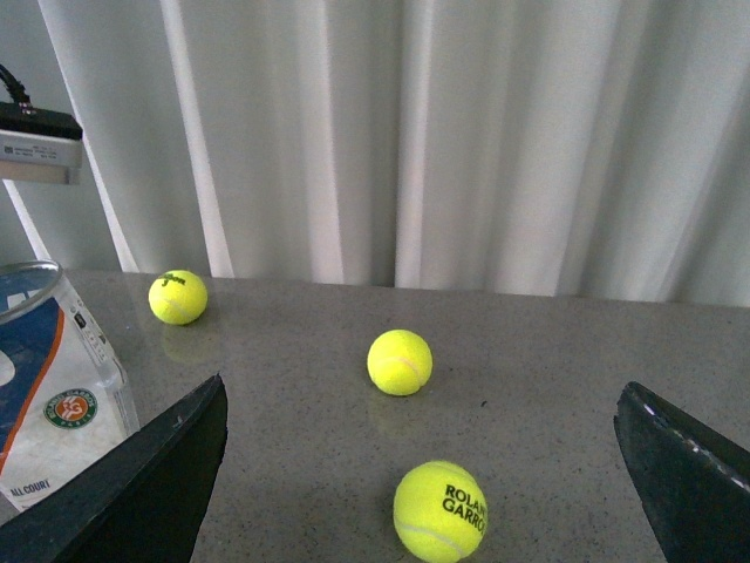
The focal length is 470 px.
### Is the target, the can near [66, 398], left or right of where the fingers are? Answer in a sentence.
To center on the can near [66, 398], the arm must translate left.

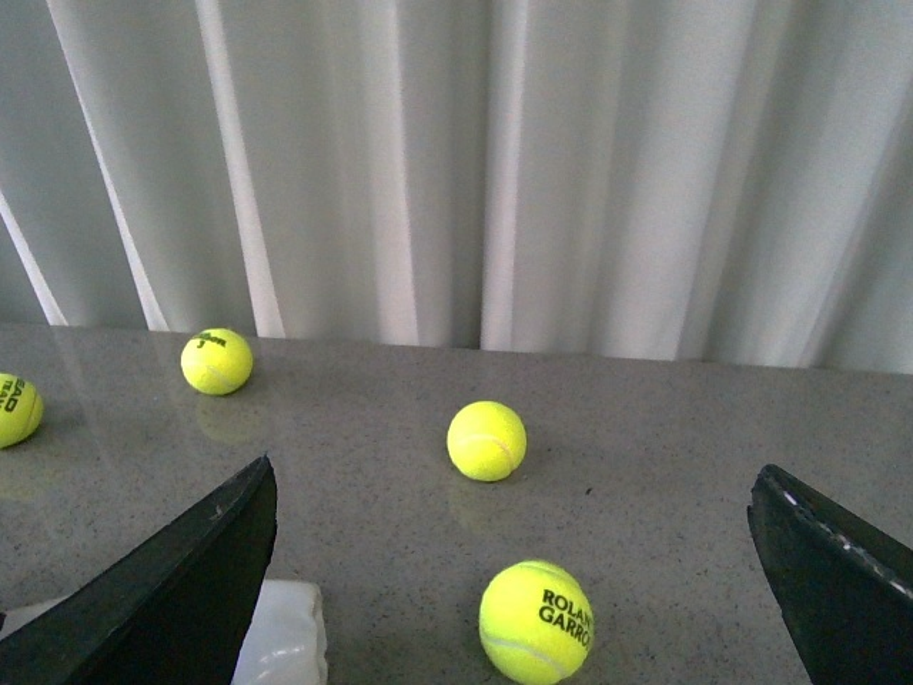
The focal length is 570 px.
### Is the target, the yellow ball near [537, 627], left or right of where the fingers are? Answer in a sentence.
To center on the yellow ball near [537, 627], the arm must translate right.

